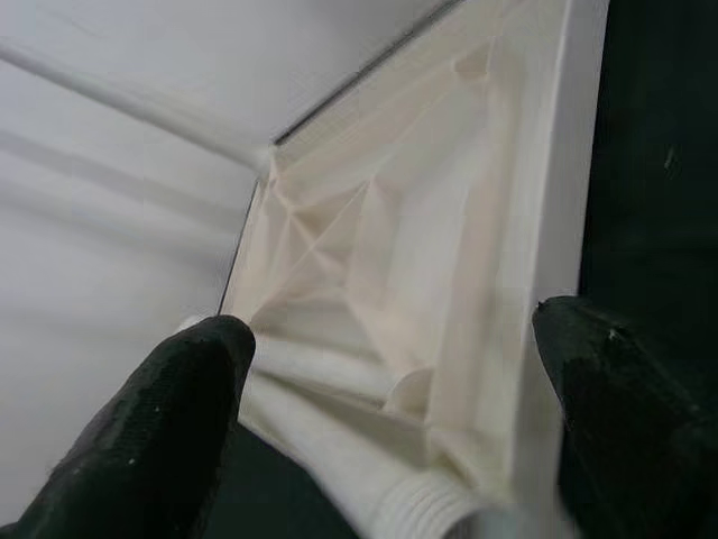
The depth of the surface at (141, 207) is 68.4 centimeters.
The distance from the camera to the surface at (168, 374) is 6.8 centimeters.
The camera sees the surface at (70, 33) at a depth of 63.0 centimeters.
